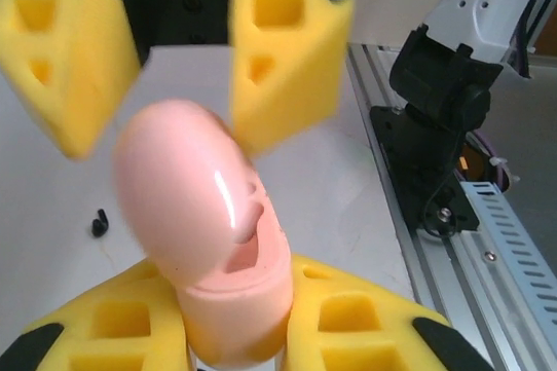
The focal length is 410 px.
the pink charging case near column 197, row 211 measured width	0.8 inches
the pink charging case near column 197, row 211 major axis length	1.9 inches
